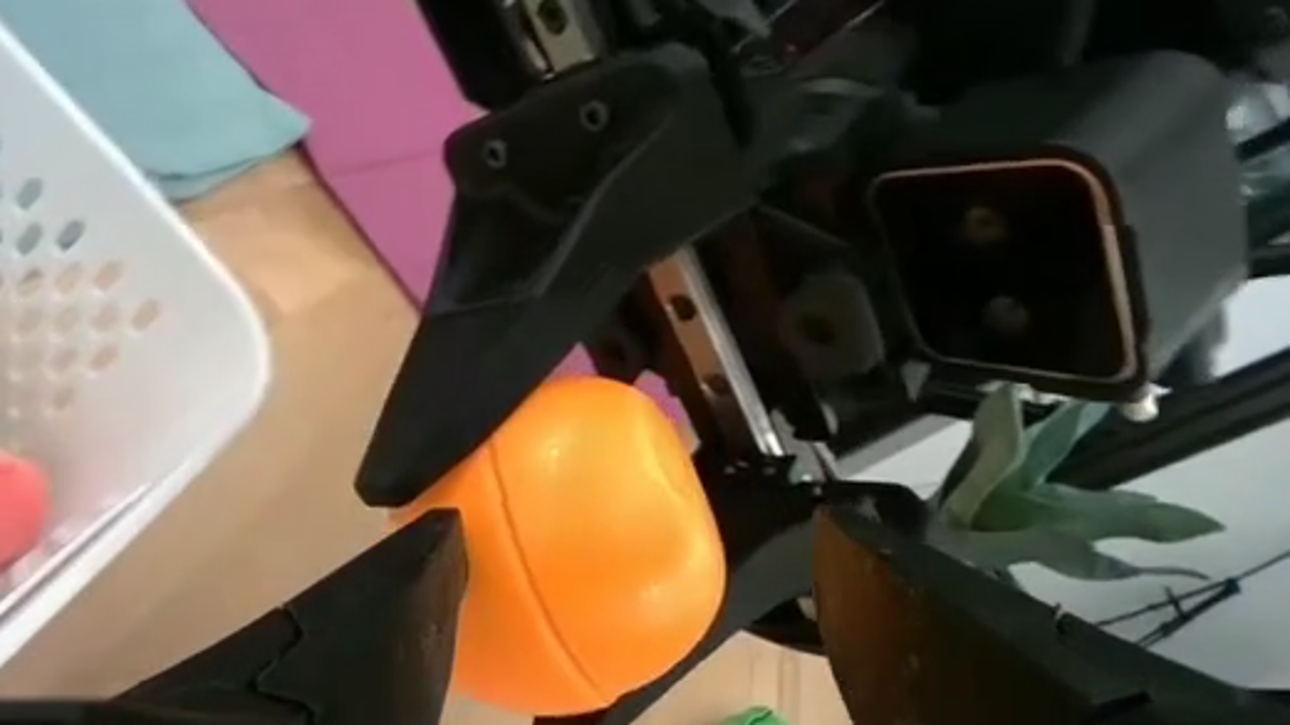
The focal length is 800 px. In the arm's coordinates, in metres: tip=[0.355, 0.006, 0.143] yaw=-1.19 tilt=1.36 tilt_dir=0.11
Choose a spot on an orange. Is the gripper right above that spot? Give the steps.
Orange: pixel (597, 570)
Going straight down, the gripper lands at: (533, 584)
Error right in the image: about 0.003 m
Error up in the image: about 0.000 m
Image right, in the arm's axes = (cos(yaw), sin(yaw)) = (cos(-1.19), sin(-1.19)) = (0.372, -0.928)
Image up, in the arm's axes = (-sin(yaw), cos(yaw)) = (0.928, 0.372)
Move = error right * image right + error up * image up = 0.003 * (0.372, -0.928) + 0.000 * (0.928, 0.372) = (0.001, -0.003) m
New position = tip + move = (0.355, 0.006) + (0.001, -0.003) = (0.356, 0.003) m
Distance to move = sqrt(0.001^2 + (-0.003)^2) = 0.003 m
Lined up (within 0.02 m)? 0.003 < 0.02, so yes
